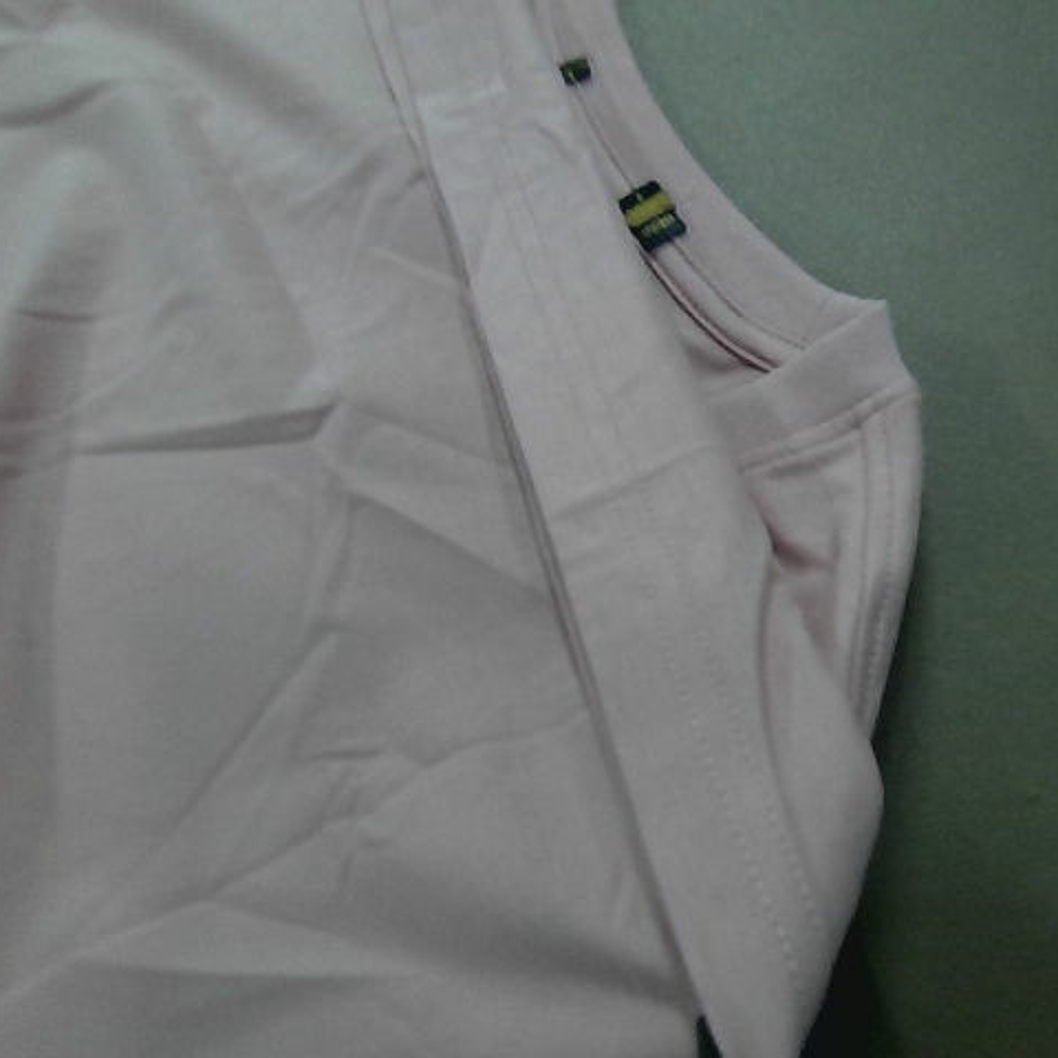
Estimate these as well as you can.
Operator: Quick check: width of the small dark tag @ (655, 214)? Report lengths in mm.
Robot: From the image, the width of the small dark tag @ (655, 214) is estimated at 13 millimetres.
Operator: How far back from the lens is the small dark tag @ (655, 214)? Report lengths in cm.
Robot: In this image, the depth of the small dark tag @ (655, 214) is roughly 25.3 centimetres.
